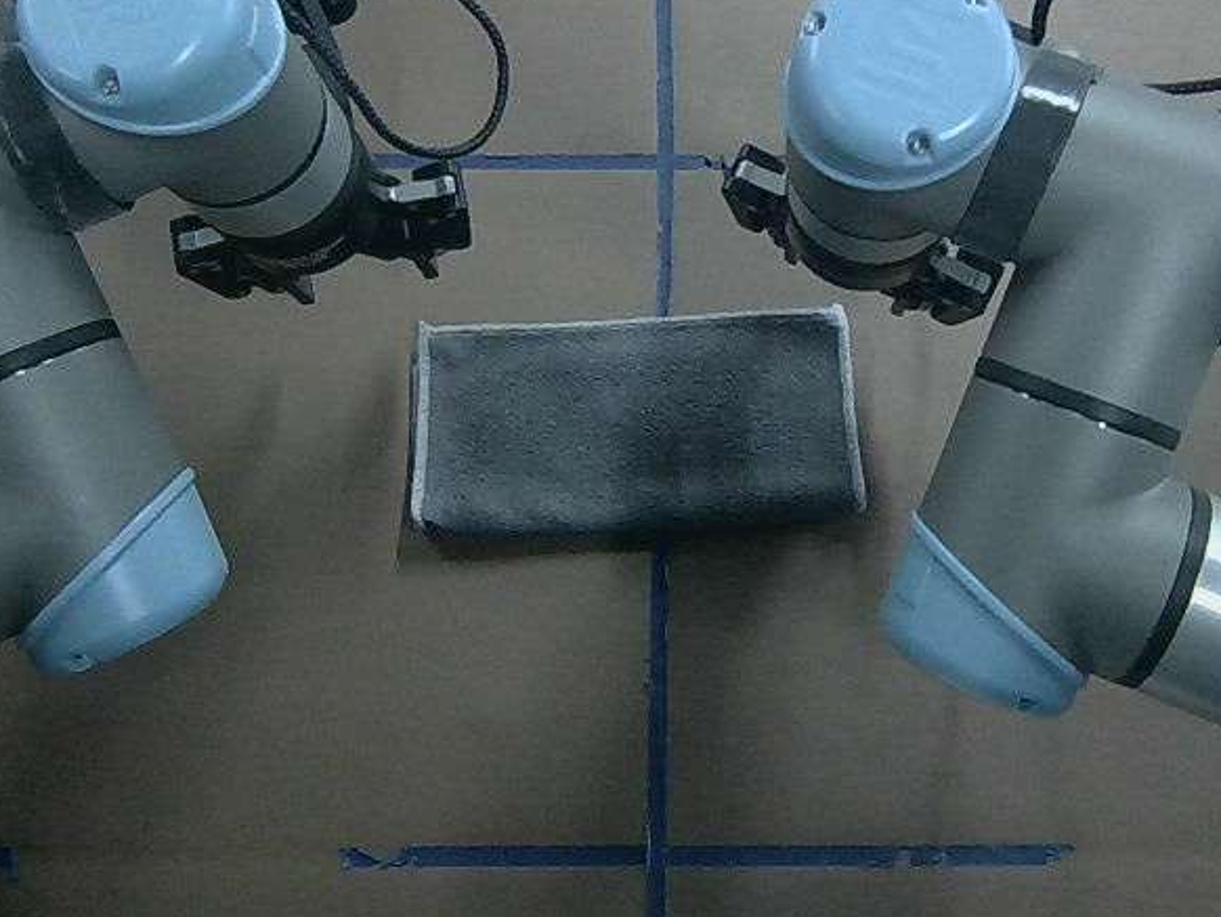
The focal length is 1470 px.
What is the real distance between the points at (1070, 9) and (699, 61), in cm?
24.0
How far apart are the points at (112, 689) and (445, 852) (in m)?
0.201
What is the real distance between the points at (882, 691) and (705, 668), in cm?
9.5
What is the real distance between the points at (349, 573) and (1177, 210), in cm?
50.5
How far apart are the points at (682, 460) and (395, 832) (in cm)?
24.6
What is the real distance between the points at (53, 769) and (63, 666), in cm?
30.4
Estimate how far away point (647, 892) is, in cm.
75.1
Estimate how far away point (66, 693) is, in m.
0.784
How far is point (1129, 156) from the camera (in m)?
0.490
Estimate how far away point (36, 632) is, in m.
0.507
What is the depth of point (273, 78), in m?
0.516
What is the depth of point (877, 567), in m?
0.809
